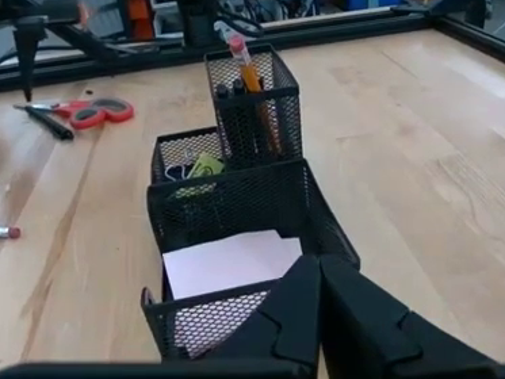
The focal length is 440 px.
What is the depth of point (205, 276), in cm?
24.7
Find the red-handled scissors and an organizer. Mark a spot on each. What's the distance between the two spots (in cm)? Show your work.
Red-handled scissors: pixel (85, 113), depth ≈ 49.8 cm
Organizer: pixel (257, 115), depth ≈ 26.3 cm
Gap in the image plane ≈ 20.9 cm
Depth gap = 49.8 − 26.3 = 23.5 cm
Distance = √(gap in the image plane² + depth gap²) = √(20.9² + 23.5²) = 31.4 cm
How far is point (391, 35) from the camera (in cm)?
65.7
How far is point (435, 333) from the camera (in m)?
0.07
